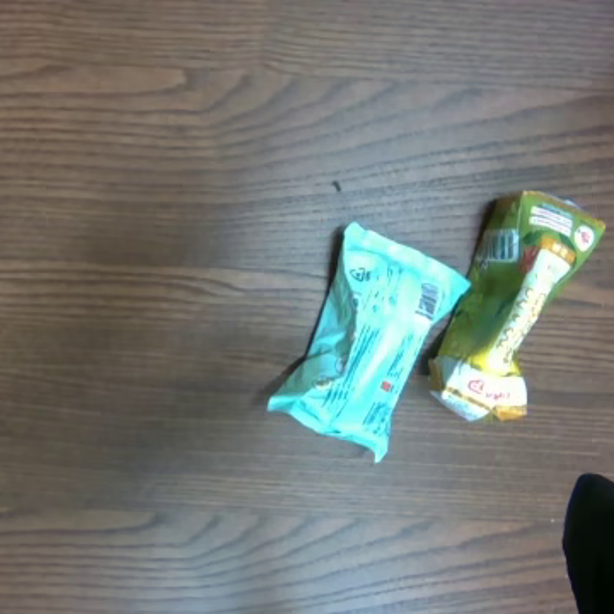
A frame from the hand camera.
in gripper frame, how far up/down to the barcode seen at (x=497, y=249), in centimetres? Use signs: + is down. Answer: 4.0
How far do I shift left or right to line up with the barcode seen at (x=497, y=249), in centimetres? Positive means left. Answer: -13.6
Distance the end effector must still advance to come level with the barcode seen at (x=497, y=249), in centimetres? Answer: 23.9
